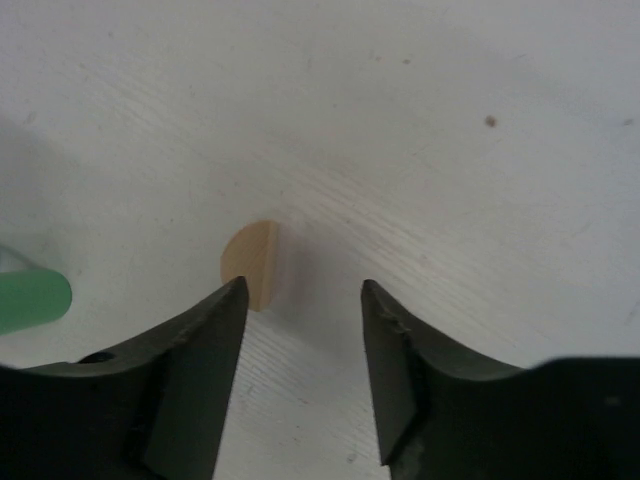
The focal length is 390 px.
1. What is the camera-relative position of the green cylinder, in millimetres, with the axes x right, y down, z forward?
(-139, 24, 188)
